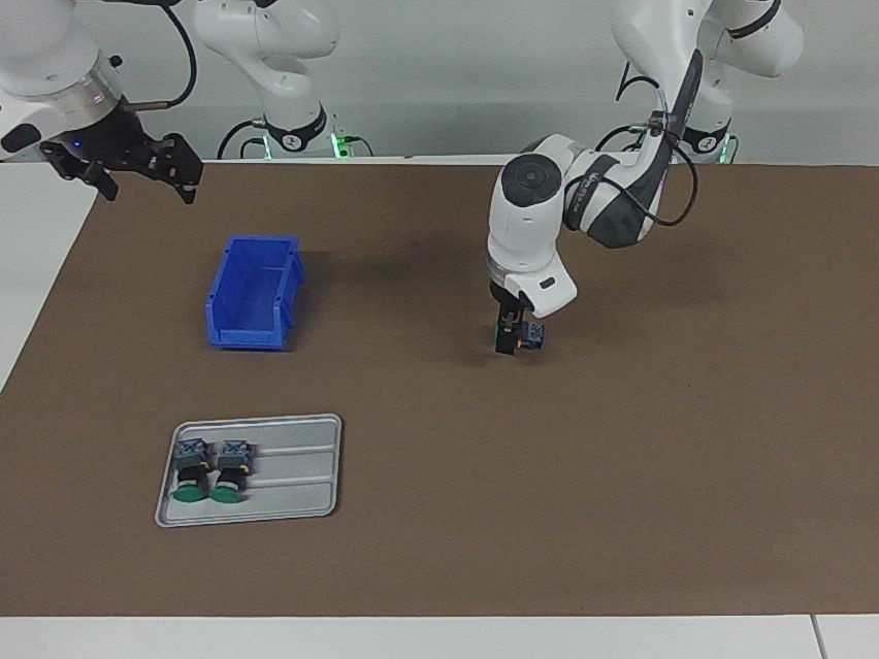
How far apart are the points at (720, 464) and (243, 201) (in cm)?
92.8
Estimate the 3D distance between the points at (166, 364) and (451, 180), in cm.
58.4
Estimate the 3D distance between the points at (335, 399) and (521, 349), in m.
0.293
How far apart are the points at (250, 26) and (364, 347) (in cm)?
58.4
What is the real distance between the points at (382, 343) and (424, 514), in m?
0.277
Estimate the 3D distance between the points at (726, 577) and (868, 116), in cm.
171.1
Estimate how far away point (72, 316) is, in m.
1.022
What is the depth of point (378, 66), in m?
1.766
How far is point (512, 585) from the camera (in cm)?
80.3
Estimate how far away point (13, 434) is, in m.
0.904
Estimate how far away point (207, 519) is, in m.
0.842
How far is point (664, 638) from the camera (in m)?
0.772
